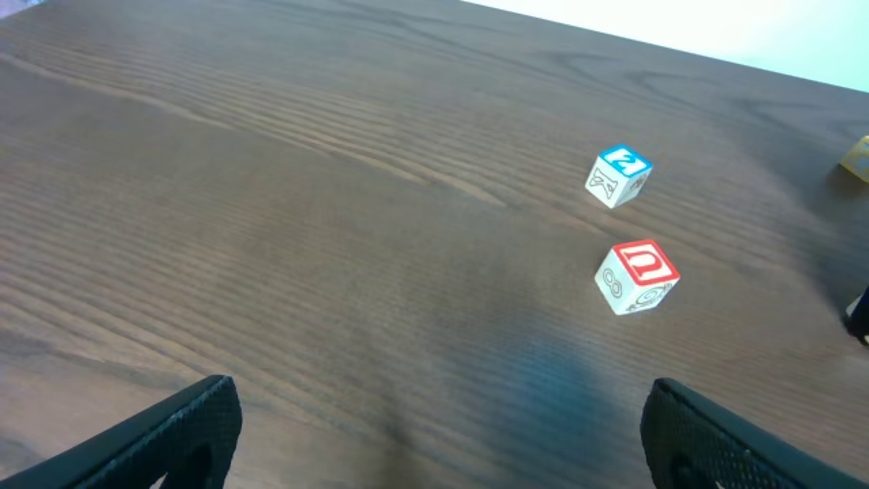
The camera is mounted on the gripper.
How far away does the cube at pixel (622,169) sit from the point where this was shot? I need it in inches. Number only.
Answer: 12.1
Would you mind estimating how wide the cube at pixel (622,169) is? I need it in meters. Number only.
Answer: 0.039
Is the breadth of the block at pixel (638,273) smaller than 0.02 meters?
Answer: No.
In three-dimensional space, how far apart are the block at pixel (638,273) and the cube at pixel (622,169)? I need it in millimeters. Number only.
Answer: 94
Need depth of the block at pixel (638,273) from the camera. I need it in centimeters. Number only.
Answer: 24.6
